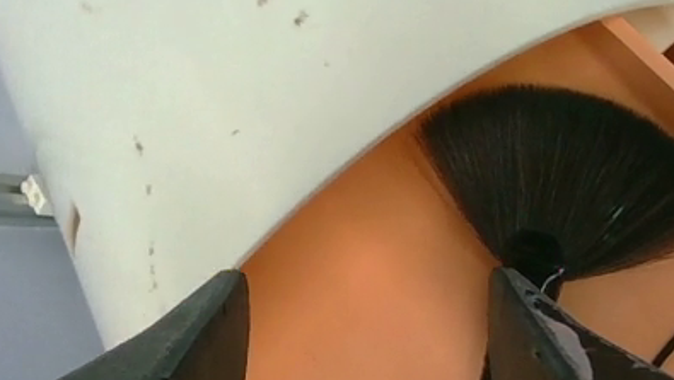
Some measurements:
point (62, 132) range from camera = 22 cm
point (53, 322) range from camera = 57 cm
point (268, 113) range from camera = 17 cm
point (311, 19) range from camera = 17 cm
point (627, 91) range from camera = 19 cm
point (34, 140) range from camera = 25 cm
